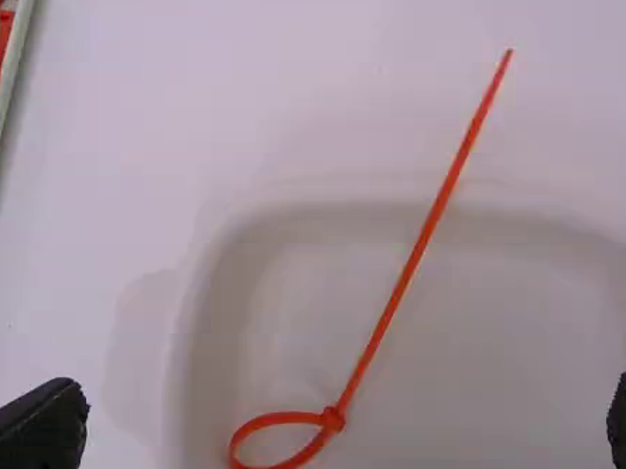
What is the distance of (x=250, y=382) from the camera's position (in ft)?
0.78

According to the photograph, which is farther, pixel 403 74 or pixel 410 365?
pixel 403 74

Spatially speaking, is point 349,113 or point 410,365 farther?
point 349,113

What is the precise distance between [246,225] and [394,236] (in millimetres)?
63

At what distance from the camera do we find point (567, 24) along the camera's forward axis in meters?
0.25

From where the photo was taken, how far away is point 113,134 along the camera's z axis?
0.28m

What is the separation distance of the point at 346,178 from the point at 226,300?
76mm

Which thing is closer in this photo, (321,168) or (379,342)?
(379,342)

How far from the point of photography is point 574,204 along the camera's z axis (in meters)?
0.23

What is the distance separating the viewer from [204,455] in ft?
0.70

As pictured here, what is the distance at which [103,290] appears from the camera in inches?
10.36

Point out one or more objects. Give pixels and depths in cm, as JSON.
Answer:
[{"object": "white plastic container", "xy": [178, 327], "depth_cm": 21.2}]

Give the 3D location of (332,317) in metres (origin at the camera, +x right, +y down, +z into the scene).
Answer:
(0.009, 0.035, 0.240)

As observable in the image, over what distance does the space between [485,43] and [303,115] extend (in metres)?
0.09

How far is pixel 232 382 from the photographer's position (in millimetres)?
235

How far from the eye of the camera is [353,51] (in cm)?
26.5

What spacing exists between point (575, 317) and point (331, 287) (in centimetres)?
10.2

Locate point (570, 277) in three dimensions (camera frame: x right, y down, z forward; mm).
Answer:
(106, 18, 223)
